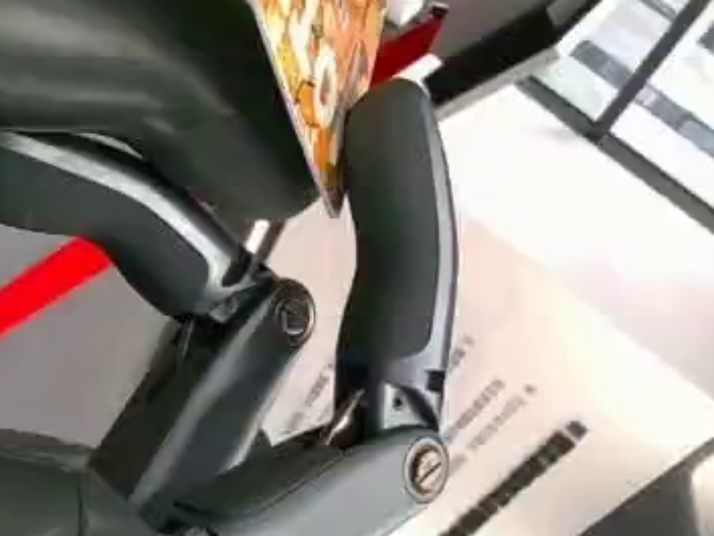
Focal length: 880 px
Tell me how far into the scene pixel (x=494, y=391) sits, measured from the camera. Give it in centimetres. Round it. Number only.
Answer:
359
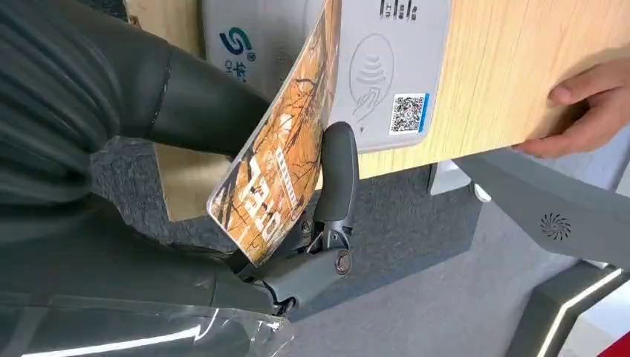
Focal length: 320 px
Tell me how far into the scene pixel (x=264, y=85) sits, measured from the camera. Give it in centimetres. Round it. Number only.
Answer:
13
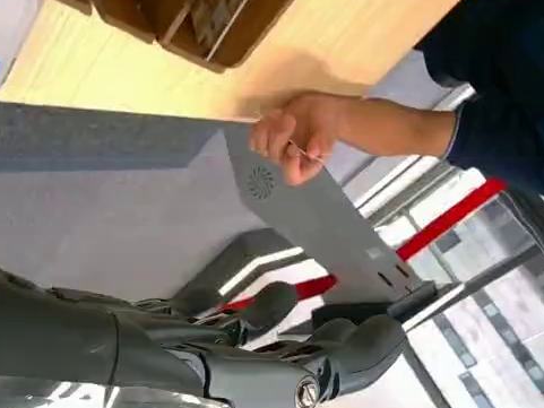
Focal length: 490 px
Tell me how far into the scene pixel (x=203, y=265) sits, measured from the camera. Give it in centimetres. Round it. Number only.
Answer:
370
